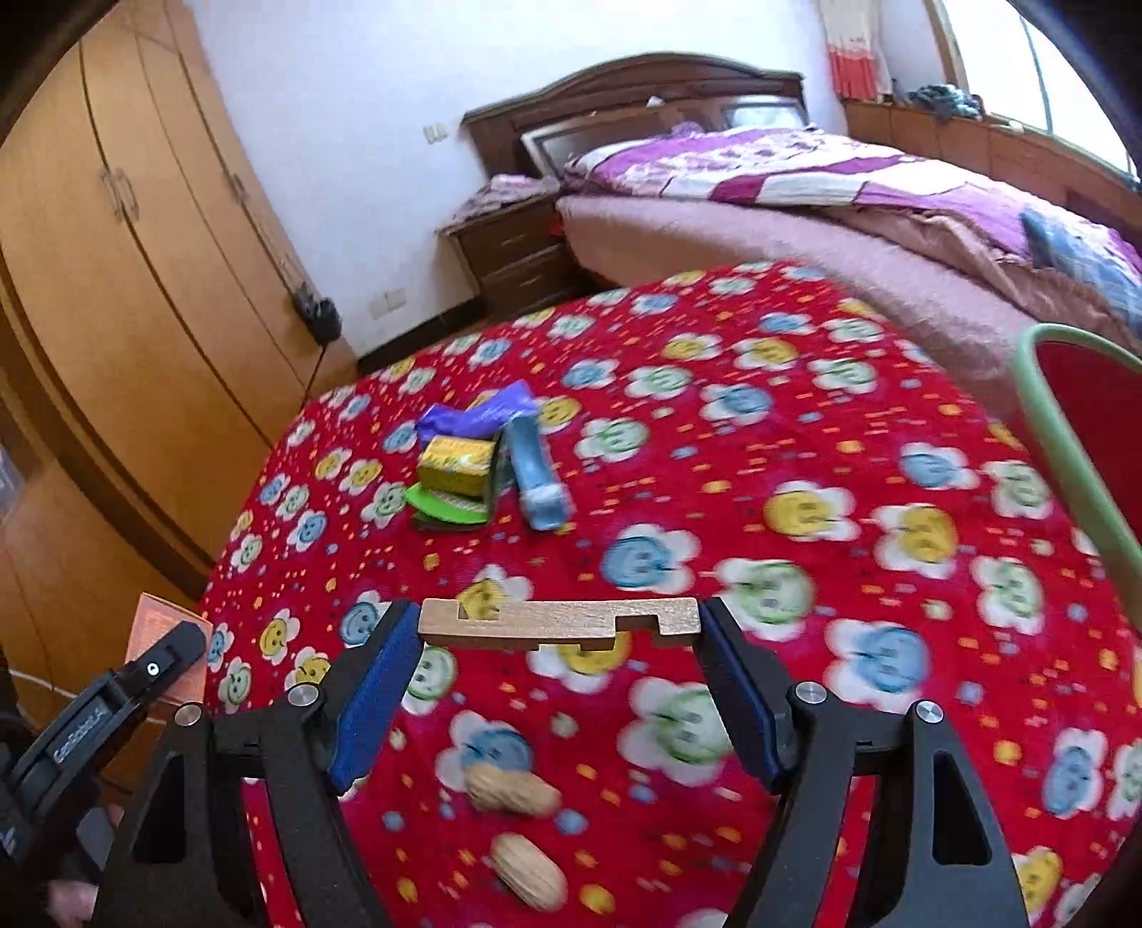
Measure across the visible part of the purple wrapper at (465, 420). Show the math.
Actual size ≈ 7.5 cm
Edges: (417, 434), (536, 401)
Apparent size = √((536 − 417)² + (434 − 401)²) = 123 px
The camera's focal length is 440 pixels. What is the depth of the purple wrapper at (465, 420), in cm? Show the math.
Depth = focal length × actual size / apparent size = 440 × 7.5 / 123 = 26.8 cm
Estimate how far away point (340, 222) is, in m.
1.472
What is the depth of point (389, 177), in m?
1.434
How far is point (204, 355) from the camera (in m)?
0.650
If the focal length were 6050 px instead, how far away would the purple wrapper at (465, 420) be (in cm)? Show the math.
Depth = focal length × actual size / apparent size = 6050 × 7.5 / 123 = 368.9 cm
